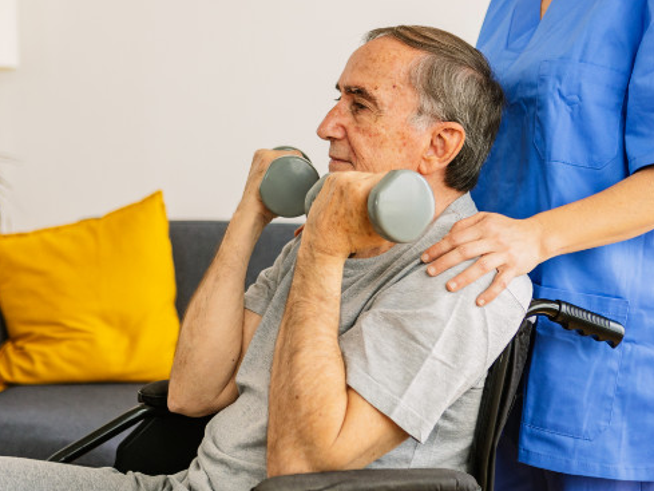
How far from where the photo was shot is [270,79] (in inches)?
126

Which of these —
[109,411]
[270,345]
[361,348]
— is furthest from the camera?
[109,411]

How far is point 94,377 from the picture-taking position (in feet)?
9.03

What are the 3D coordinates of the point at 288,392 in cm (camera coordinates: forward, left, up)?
(120, 5, -18)

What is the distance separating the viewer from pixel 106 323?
9.06 ft

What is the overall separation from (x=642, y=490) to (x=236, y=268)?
26.9 inches

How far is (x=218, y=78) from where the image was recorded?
328 cm

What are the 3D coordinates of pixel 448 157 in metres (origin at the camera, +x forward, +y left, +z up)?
(1.38, -0.17, 0.13)

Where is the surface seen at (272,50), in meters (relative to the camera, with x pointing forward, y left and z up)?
(3.20, 0.18, 0.65)

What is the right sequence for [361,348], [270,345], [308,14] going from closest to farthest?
[361,348]
[270,345]
[308,14]

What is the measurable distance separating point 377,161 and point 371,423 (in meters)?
0.40

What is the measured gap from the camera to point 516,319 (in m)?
1.22

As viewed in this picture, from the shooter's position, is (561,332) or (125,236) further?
(125,236)

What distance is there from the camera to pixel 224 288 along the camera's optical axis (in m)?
1.52

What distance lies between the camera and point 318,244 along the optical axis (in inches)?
48.4

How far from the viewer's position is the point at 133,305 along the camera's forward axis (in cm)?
276

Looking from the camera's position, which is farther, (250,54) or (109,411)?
(250,54)

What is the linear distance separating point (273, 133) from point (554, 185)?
1957 millimetres

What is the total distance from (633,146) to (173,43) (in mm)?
2305

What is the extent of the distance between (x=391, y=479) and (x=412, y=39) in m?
0.64

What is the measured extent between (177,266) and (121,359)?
0.35 m

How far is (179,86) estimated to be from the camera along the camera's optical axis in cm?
333

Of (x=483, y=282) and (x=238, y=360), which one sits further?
(x=238, y=360)
